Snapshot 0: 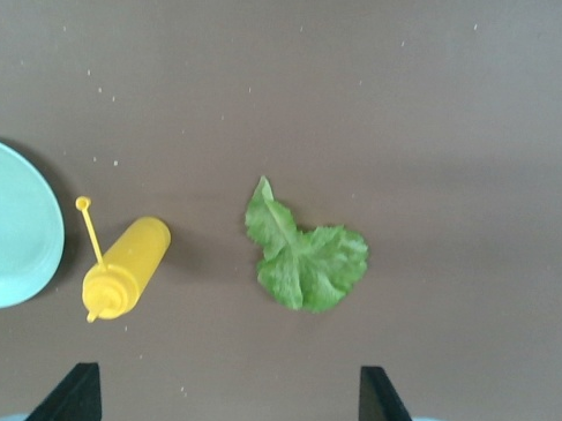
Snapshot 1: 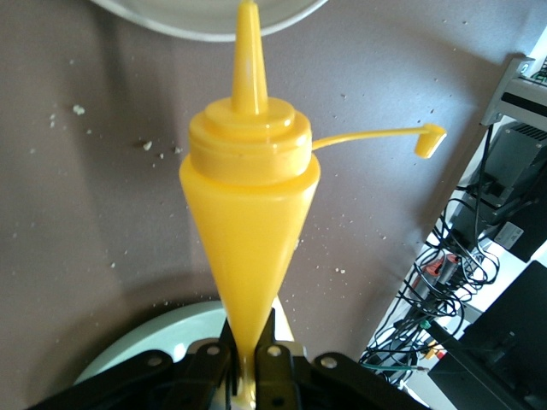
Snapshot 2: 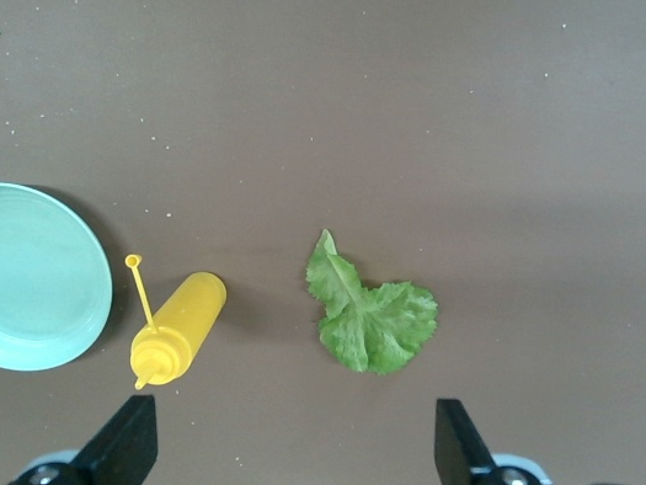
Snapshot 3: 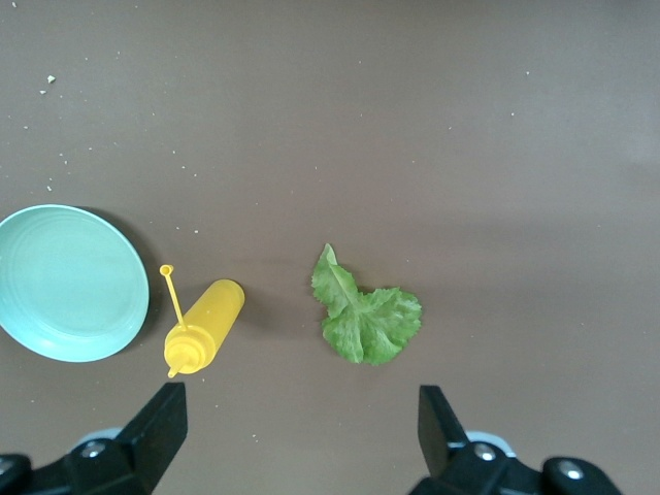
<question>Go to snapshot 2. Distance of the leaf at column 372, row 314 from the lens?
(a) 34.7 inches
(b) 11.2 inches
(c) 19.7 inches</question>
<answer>c</answer>
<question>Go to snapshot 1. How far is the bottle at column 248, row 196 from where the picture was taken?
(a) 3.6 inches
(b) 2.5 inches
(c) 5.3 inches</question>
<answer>a</answer>
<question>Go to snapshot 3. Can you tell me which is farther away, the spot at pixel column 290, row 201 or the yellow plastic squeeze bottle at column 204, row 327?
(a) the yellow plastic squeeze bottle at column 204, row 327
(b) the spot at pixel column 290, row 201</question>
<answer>b</answer>
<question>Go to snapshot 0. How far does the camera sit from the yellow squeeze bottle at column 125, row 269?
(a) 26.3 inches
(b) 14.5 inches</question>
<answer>b</answer>
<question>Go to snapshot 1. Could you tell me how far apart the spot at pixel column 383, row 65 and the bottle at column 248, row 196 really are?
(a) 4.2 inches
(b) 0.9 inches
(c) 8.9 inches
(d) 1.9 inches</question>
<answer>c</answer>
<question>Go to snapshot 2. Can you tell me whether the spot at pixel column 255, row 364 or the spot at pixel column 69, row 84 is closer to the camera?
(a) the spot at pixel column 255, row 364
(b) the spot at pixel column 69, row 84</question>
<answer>b</answer>
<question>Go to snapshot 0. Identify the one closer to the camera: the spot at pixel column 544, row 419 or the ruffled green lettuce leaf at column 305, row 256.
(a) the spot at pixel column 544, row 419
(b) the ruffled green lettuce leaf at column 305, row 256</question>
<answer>b</answer>
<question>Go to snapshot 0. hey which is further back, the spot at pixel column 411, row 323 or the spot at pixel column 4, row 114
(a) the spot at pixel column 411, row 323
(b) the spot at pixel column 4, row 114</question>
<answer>a</answer>
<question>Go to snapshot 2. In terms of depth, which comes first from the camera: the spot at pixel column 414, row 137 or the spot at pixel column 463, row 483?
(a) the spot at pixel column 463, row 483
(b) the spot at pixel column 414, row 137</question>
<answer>a</answer>
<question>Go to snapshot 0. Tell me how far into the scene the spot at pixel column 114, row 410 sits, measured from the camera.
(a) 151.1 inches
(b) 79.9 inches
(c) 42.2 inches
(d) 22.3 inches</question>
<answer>d</answer>
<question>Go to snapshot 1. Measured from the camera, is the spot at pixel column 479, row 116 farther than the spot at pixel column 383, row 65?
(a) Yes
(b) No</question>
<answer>a</answer>
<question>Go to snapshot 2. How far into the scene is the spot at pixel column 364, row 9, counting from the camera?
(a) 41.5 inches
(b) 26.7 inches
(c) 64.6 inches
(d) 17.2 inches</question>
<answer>d</answer>
